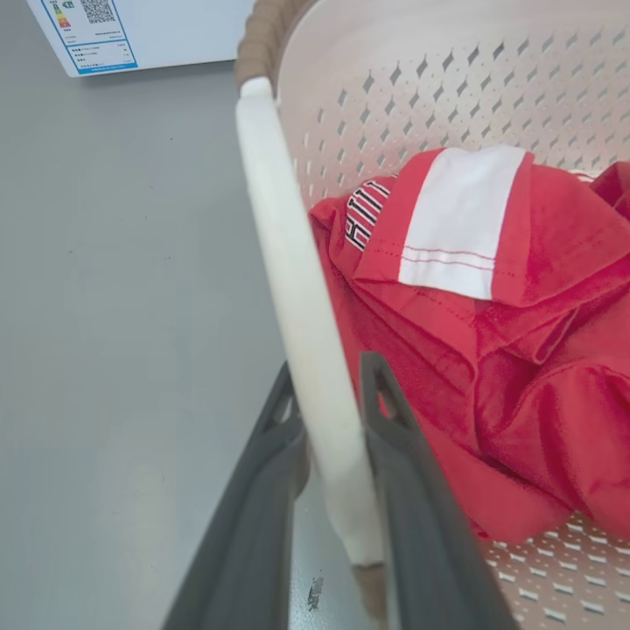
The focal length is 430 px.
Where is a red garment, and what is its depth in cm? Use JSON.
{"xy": [591, 396], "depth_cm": 16.0}
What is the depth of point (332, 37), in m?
0.154
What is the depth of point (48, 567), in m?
0.200
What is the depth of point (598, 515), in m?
0.152
